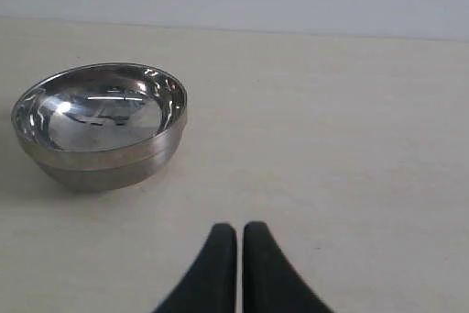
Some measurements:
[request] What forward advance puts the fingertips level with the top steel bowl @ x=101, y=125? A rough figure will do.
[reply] 12 in from the fingertips.
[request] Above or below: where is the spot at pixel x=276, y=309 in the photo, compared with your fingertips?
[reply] The spot at pixel x=276, y=309 appears below the fingertips in the photo.
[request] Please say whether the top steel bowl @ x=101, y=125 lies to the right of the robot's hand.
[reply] No
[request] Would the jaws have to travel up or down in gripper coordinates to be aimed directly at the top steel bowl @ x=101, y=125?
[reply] Move the gripper down.
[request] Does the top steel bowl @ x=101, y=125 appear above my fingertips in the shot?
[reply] Yes.
